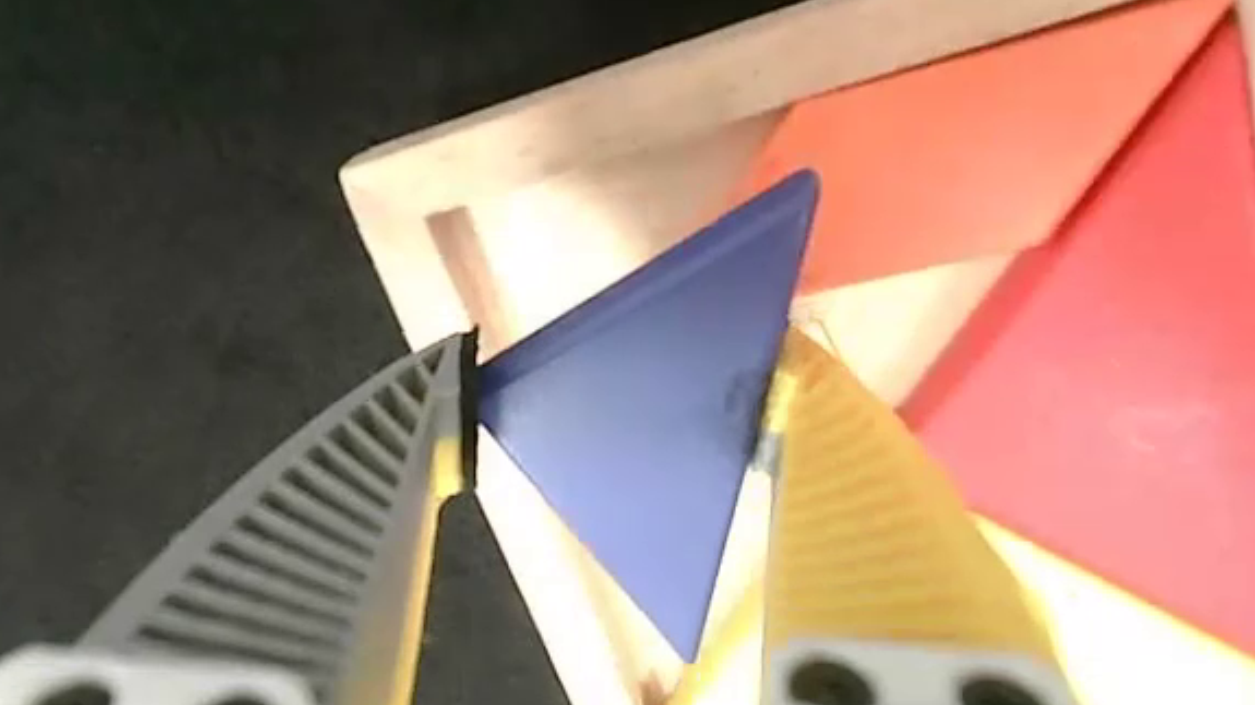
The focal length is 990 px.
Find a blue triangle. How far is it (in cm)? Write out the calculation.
Position in the image: (625, 407)
Opposite edges: (511, 349), (757, 418)
Apparent span = √((757 - 511)² + (418 - 349)²) = 255 px
Actual span ≈ 3.0 cm
Depth = focal length · actual span / apparent span = 990 · 3.0 / 255 = 11.6 cm
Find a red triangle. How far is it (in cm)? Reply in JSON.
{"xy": [1098, 411], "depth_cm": 12.7}
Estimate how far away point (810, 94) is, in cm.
12.1
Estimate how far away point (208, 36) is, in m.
0.142
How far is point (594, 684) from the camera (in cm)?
16.4
